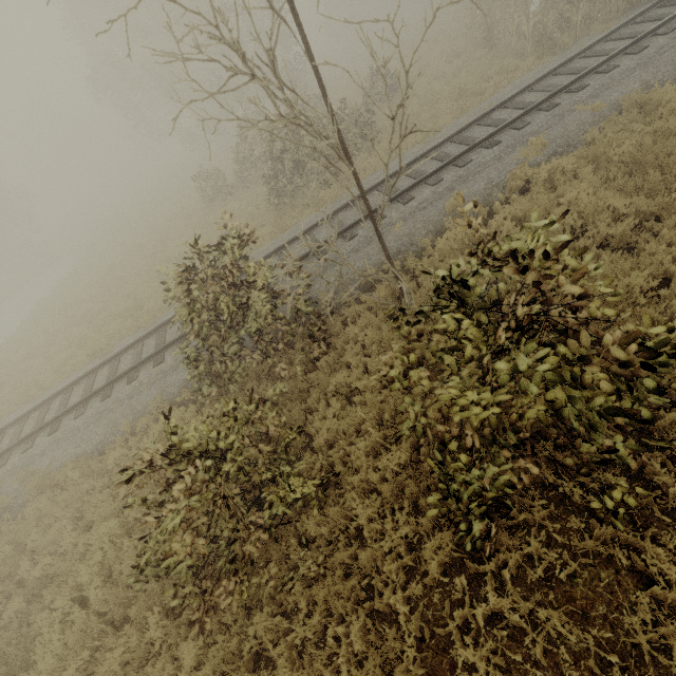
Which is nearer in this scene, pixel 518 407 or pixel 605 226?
pixel 518 407

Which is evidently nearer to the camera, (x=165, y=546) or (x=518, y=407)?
(x=518, y=407)

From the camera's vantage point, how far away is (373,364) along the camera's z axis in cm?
730

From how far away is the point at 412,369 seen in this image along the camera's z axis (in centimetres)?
393

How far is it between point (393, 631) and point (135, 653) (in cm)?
447

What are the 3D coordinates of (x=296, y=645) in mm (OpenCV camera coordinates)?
(-551, 4067, 4465)

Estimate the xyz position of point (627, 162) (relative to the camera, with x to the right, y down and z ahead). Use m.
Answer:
(6.88, -4.17, 8.02)

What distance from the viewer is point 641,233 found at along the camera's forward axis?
6.51m

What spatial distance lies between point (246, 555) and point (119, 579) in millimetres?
3616

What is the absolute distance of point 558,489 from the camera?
474cm

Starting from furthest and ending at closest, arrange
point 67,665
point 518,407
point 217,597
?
point 67,665, point 217,597, point 518,407

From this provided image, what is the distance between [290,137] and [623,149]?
1119 centimetres

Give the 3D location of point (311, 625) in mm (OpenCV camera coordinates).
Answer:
(-384, 4105, 4820)

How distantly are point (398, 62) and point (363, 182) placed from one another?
16948mm

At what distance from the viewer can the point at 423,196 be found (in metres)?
10.2

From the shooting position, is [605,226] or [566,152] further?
[566,152]

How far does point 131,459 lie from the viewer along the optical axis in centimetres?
884

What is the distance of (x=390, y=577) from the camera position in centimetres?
477

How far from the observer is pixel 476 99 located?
13.5m

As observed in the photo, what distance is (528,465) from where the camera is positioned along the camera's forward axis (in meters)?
3.85

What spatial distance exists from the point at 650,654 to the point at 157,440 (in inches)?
372

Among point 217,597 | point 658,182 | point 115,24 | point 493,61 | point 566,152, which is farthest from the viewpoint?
point 115,24

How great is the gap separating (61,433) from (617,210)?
51.6 feet
